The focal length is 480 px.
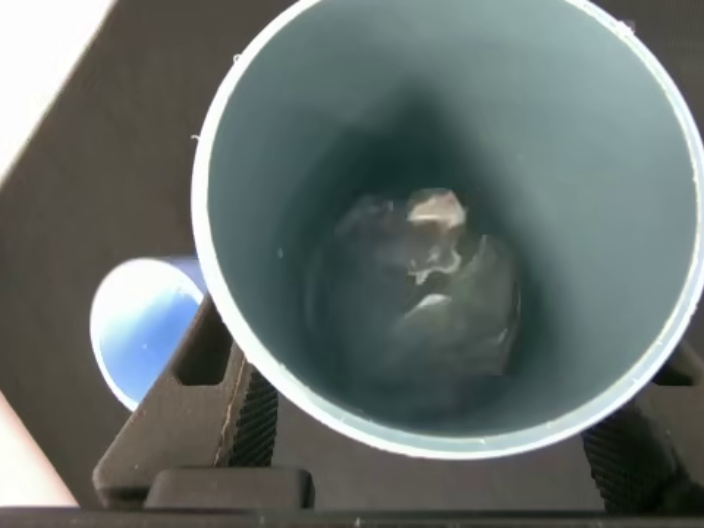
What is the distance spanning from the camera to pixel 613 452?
0.277 ft

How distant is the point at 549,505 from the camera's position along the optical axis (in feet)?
0.865

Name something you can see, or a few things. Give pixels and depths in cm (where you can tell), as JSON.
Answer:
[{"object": "teal-green cup", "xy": [453, 220]}, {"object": "light blue cup", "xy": [144, 326], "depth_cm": 26.5}]

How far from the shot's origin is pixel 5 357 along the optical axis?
441 mm

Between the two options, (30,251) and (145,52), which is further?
(30,251)

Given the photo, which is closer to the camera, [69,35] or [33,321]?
[69,35]

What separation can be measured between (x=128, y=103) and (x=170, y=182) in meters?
0.066

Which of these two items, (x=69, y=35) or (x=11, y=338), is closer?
(x=69, y=35)

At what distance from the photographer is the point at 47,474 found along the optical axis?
431mm

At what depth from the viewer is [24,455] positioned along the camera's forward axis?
1.411ft

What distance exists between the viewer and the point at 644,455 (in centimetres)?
7.5

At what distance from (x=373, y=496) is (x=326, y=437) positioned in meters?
0.048

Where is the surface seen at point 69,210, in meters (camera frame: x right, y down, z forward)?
(-0.226, -0.043, 0.388)

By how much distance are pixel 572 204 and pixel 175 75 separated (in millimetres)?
307

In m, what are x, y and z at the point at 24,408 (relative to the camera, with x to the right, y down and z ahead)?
(-0.296, 0.131, 0.438)

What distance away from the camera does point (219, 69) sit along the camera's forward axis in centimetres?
31.7

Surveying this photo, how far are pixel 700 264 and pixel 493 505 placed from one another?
26.0 centimetres

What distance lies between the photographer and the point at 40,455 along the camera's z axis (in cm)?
43.7
